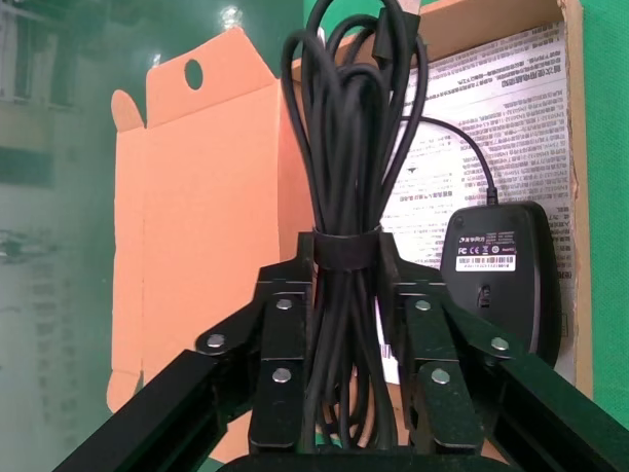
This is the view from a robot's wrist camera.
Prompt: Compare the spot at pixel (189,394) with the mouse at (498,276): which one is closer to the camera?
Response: spot at pixel (189,394)

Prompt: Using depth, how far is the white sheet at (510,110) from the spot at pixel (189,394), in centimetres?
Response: 21.8

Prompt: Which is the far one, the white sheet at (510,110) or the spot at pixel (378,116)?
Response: white sheet at (510,110)

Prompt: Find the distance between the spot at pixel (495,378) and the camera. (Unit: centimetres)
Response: 10.3

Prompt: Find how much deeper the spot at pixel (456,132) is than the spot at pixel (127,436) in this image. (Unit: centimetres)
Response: 17.3

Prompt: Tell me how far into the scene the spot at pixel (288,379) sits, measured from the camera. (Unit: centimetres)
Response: 9.2

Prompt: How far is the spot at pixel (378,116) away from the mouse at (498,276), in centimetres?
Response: 12.4

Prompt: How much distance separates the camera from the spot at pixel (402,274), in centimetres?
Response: 14.0

